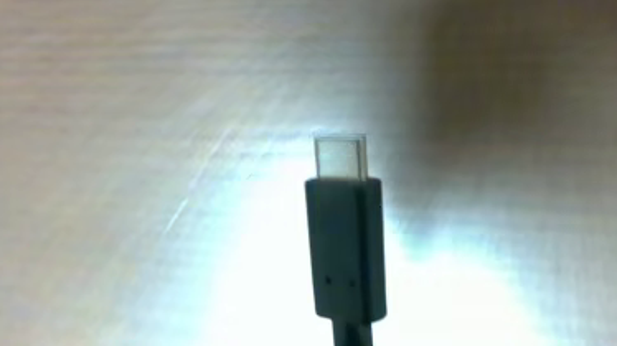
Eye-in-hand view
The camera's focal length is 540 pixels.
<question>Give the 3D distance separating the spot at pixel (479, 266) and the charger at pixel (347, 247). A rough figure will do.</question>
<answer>approximately 53 mm</answer>
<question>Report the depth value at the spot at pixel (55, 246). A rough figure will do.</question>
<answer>approximately 161 mm</answer>
